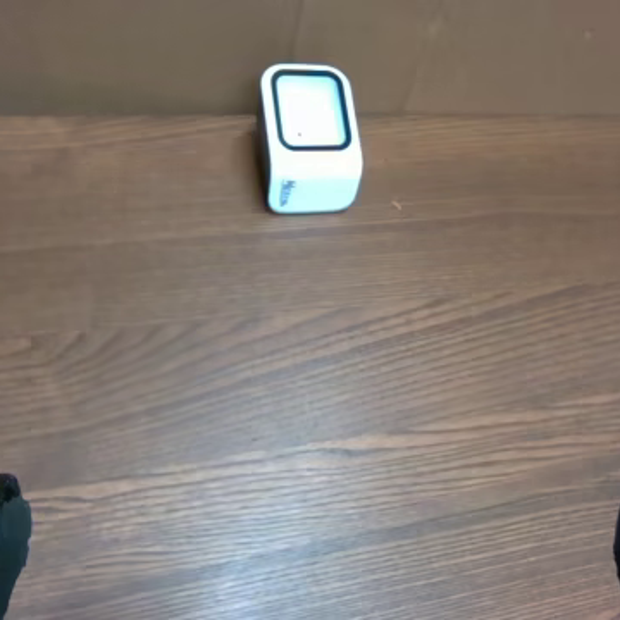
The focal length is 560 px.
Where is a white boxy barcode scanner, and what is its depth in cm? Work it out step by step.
Location: (309, 131)
Edge pixels: (300, 65), (319, 212)
Size in pixels = sqrt((319 - 300)^2 + (212 - 65)^2) = 148 px
Real size ≈ 14.0 cm
Distance from the camera = focal length * real size / size in pixels = 560 * 14.0 / 148 = 53.0 cm
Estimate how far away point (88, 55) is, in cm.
54.1
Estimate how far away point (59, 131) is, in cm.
55.7
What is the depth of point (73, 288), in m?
0.474
